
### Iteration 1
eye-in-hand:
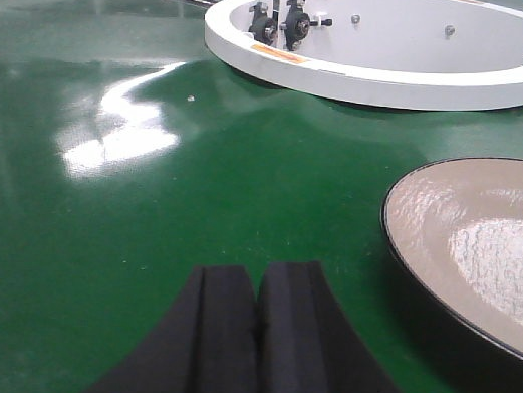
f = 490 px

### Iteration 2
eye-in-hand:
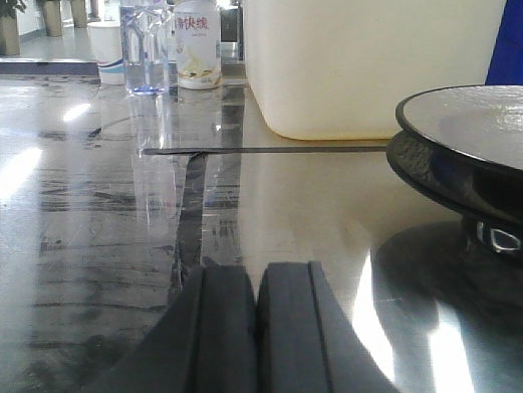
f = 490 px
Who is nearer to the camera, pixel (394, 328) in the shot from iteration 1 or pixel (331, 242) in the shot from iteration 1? Pixel (394, 328) in the shot from iteration 1
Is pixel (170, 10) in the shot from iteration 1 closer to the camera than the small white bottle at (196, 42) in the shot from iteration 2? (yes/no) No
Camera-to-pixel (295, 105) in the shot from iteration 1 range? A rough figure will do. About 577 mm
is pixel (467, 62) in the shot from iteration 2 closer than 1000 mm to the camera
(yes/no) Yes
